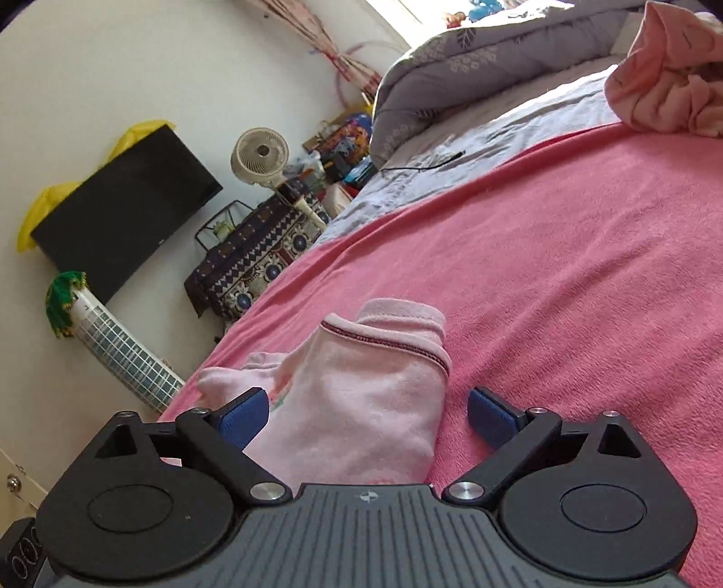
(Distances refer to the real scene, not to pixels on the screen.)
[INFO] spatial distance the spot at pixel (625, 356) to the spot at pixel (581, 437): 5.7 cm
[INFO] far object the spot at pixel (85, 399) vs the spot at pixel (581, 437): the spot at pixel (85, 399)
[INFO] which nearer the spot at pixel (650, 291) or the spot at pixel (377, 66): the spot at pixel (650, 291)
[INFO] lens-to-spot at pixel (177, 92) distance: 145.5 cm
